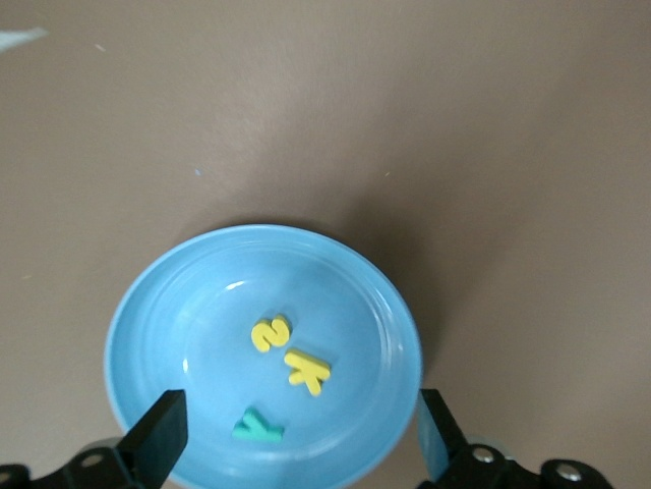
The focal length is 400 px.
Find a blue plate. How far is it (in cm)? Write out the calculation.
Position in the image: (186, 318)
Edges: (105, 357), (420, 357)
Size in pixels = 420 − 105 = 315 px
Real size ≈ 19.6 cm
Depth = focal length × real size ÷ size in pixels = 400 × 19.6 ÷ 315 = 24.9 cm
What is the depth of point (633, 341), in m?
0.280
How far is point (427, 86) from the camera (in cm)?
23.4
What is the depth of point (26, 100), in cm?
22.6
